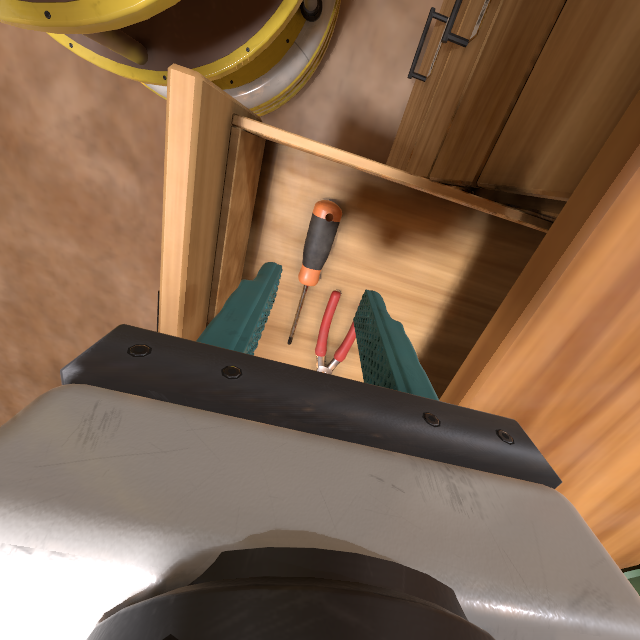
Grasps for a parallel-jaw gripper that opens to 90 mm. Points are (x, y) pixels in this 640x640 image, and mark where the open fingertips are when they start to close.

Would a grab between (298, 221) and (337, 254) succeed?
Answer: Yes

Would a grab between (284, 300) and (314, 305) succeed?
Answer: No

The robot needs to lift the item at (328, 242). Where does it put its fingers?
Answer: [[287, 256], [340, 265]]

